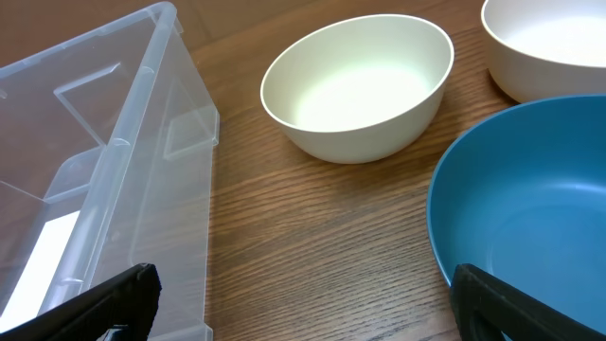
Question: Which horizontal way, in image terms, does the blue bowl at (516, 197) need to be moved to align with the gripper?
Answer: left

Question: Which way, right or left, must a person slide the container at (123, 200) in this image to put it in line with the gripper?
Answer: right

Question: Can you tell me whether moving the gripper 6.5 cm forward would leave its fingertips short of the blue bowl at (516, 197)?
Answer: yes

